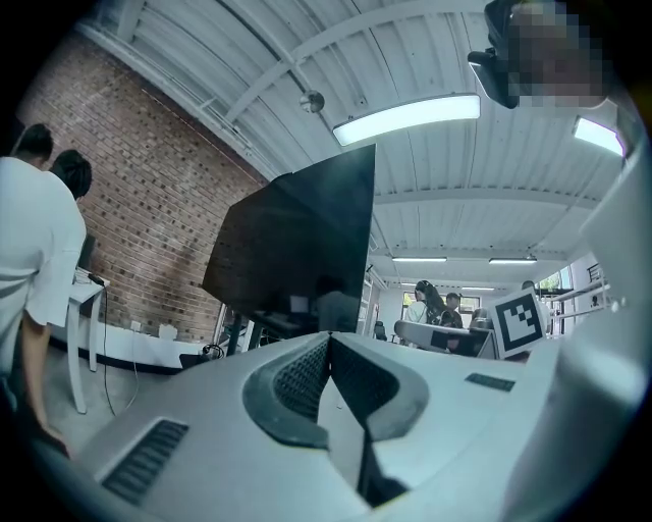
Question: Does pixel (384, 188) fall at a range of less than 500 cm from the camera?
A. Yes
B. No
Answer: A

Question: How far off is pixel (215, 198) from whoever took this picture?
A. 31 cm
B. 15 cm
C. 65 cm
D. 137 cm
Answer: D

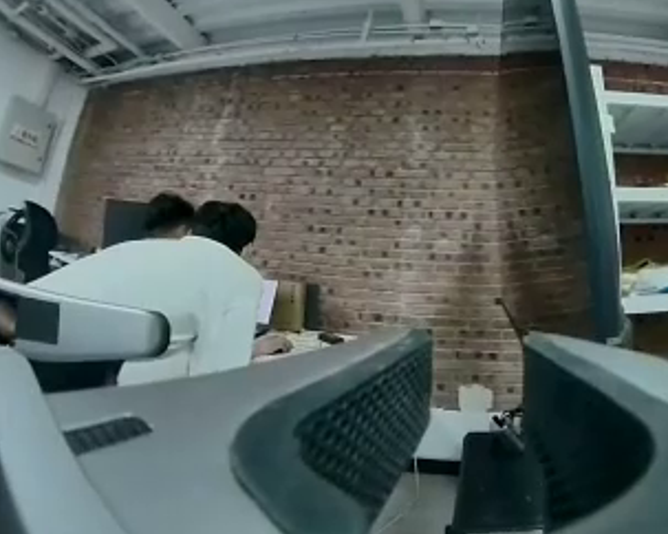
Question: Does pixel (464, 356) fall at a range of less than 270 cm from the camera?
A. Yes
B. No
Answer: A

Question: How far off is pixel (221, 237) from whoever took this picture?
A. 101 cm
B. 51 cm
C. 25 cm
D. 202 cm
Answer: A

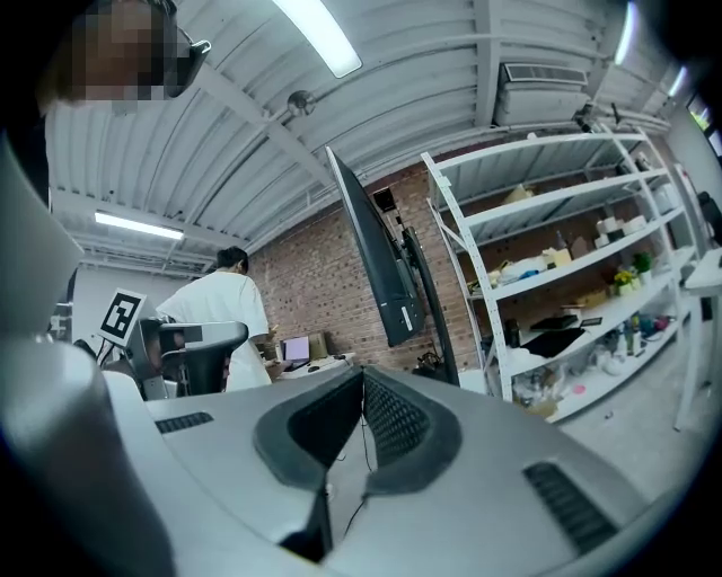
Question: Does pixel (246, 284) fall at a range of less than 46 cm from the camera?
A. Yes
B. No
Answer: B

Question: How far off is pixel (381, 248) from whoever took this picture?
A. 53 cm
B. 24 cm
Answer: A

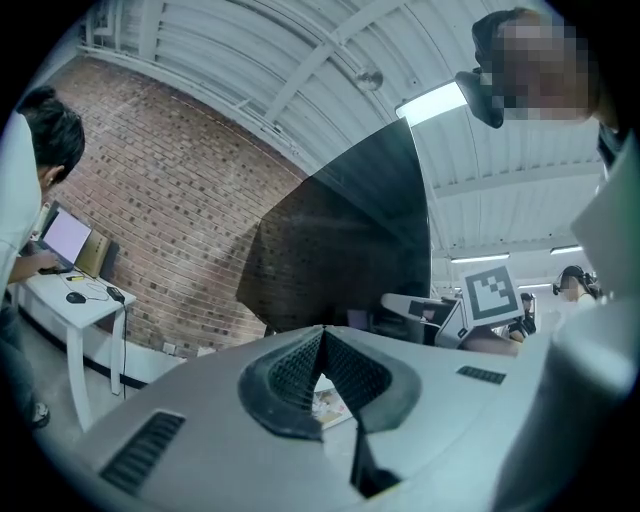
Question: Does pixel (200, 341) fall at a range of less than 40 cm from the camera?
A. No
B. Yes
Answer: A

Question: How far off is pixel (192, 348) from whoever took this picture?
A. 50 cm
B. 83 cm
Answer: B

